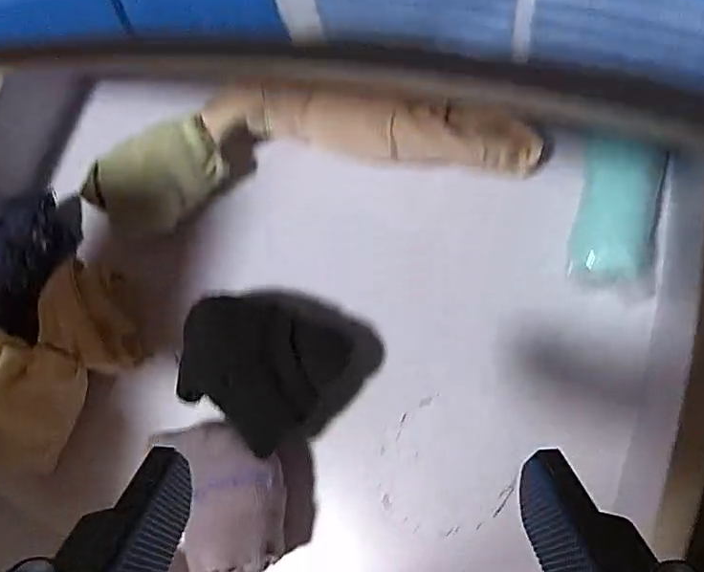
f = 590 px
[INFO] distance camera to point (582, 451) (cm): 27
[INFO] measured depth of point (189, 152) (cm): 32
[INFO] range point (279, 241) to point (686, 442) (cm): 24
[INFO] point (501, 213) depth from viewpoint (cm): 31
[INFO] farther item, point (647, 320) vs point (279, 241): point (279, 241)
